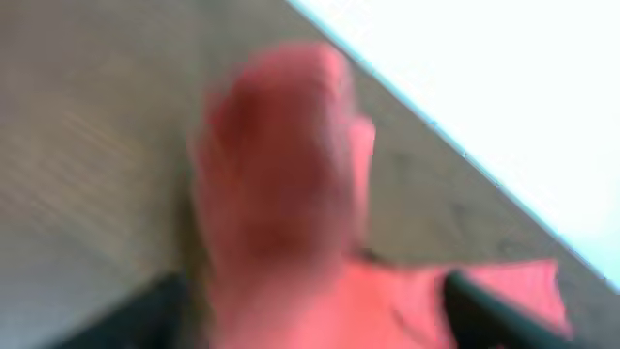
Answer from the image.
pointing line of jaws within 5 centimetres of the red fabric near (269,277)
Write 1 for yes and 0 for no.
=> 0
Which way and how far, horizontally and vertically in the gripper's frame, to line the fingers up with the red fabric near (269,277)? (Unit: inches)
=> left 1.0 inches; down 2.7 inches
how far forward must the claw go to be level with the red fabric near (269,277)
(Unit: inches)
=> around 2.9 inches
